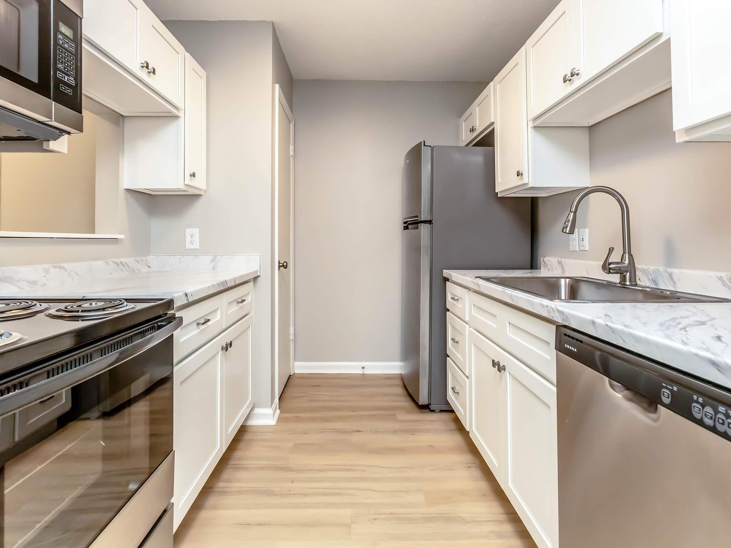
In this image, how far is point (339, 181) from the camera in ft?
10.7

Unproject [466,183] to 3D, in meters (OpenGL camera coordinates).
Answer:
(0.64, 0.58, -2.53)

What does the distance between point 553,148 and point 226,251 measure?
1.89m

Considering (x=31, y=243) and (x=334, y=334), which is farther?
(x=334, y=334)

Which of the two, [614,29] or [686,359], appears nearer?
[686,359]

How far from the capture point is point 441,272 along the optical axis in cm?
255

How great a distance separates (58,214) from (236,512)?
1.48 meters

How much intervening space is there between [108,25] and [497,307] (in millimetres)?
1805

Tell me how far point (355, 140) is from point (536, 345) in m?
2.49

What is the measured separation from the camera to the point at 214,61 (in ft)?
7.56

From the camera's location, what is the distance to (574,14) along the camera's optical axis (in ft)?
4.99

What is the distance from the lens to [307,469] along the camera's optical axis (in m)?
1.86

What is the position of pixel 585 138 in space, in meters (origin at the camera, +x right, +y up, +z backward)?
(1.10, 0.68, -2.01)

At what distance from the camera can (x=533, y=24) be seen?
2.43 m

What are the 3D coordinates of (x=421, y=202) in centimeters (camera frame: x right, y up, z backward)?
(35, 46, -253)

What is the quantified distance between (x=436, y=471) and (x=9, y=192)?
2099mm

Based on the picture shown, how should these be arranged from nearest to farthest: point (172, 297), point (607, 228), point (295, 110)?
point (172, 297) < point (607, 228) < point (295, 110)

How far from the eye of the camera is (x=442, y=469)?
6.16 ft

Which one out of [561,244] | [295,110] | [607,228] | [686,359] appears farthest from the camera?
[295,110]

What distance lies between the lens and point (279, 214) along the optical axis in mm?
2551

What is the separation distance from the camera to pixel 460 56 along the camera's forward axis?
2.84 meters

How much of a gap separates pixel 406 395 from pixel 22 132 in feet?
8.25

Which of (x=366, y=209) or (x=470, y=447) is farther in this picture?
(x=366, y=209)
